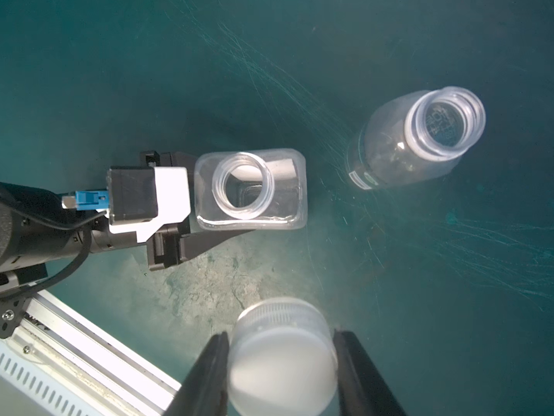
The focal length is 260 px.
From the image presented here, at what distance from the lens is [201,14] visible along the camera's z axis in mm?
334

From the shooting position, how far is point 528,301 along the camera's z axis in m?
0.31

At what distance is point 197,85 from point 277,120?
4.52 inches

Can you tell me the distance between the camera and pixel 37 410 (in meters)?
0.35

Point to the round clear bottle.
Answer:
(419, 141)

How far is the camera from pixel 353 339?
0.09m

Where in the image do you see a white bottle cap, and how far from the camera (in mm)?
(283, 362), 85 mm

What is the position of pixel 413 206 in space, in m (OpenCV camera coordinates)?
(0.163, -0.002, 0.315)

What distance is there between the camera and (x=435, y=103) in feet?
0.52

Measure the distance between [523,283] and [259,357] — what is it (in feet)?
1.21

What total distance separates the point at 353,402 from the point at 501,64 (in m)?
0.39

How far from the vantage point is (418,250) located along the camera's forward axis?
1.035ft

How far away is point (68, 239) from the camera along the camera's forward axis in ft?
0.68

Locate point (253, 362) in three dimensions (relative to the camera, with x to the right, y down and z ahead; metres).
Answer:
(-0.008, 0.046, 0.084)

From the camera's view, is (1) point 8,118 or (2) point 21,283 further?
(1) point 8,118

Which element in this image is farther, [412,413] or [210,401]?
[412,413]

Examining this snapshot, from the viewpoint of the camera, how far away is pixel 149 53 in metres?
0.34

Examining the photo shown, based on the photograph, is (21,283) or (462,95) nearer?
(462,95)

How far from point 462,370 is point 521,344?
7.1cm
